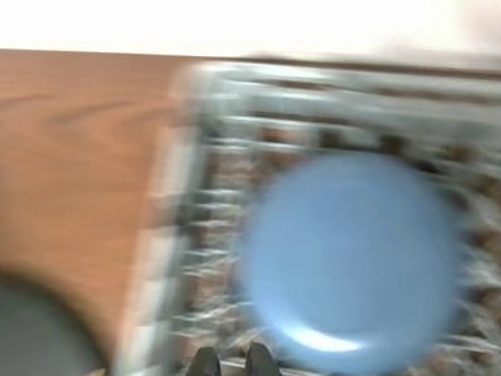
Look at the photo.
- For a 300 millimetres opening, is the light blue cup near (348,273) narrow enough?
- Yes
